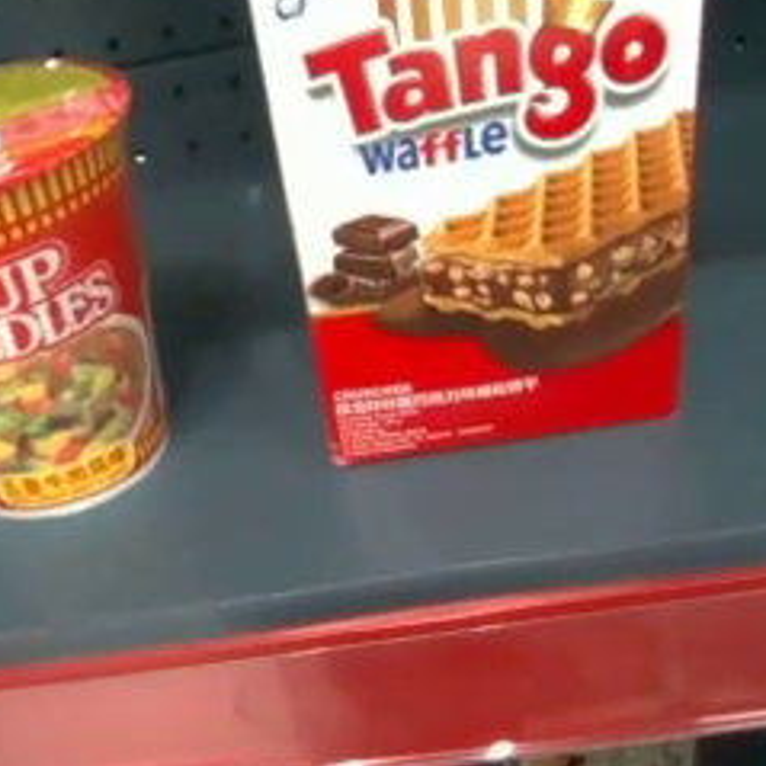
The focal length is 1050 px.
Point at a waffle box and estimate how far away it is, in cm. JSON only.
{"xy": [472, 49], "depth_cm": 22.6}
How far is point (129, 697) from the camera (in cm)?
26.6
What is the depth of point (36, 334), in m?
0.265
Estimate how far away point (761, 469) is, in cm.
26.8
